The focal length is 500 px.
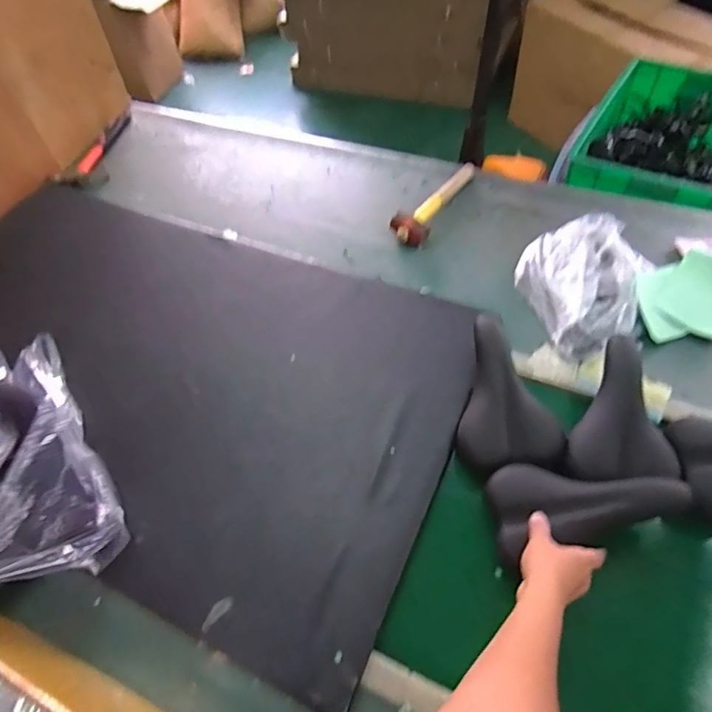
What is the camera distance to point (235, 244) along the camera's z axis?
1.12 meters

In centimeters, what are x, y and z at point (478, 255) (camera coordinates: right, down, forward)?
(26.3, -21.4, 107.3)

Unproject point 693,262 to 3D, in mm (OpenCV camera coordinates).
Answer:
(630, -174, 935)

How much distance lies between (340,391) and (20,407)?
0.48 metres

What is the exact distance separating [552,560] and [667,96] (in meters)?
1.44

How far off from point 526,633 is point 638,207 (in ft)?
3.16

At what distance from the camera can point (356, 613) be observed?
0.69 m

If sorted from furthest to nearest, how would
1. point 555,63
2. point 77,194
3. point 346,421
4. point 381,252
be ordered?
1. point 555,63
2. point 77,194
3. point 381,252
4. point 346,421

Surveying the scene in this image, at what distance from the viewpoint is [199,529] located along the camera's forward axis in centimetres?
78.4

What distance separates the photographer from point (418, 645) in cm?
67.5

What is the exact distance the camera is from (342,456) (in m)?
0.82

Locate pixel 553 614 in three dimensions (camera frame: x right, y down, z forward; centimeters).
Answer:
(20.8, 27.1, 52.7)

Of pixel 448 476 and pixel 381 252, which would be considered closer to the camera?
pixel 448 476

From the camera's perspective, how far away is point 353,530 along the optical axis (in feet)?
2.48

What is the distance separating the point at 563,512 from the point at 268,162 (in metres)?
1.06

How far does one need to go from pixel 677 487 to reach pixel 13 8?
161.8cm

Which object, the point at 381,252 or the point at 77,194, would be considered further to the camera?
the point at 77,194

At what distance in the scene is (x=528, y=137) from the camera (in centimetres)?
232.6

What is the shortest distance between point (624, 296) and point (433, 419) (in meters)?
0.42

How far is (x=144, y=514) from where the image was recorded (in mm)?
797

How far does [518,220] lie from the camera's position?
1.11 meters

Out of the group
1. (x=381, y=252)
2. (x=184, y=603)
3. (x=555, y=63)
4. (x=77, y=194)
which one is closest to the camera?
(x=184, y=603)

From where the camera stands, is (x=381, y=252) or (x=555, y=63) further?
(x=555, y=63)
